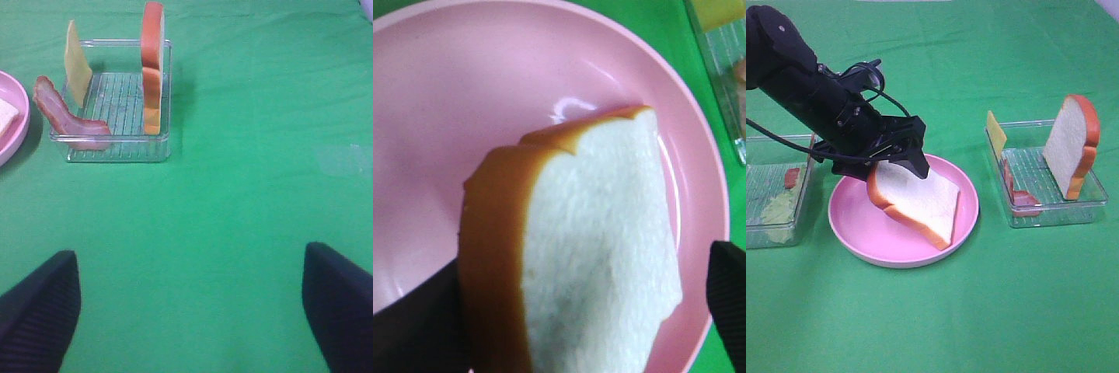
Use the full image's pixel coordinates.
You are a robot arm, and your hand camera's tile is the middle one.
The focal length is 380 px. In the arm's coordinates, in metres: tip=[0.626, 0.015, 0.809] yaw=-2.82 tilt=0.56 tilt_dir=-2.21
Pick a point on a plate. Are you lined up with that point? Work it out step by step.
Plate: at (431, 117)
Spot straight below the gripper: (528, 227)
Gap right in the picture ≈ -0.041 m
Gap up in the picture ≈ 0.050 m
Picture right, in the arm's axes = (cos(yaw), sin(yaw)) = (cos(-2.82), sin(-2.82)) = (-0.949, -0.316)
Picture up, in the arm's axes = (-sin(yaw), cos(yaw)) = (0.316, -0.949)
Move = gap right × picture right + gap up × picture up = -0.041 × (-0.949, -0.316) + 0.050 × (0.316, -0.949) = (0.055, -0.034) m
New position = tip + move = (0.626, 0.015) + (0.055, -0.034) = (0.681, -0.019) m
Distance to move = √(0.055² + (-0.034)²) = 0.065 m
Lined up (within 0.02 m)? 0.065 ≥ 0.02, so no
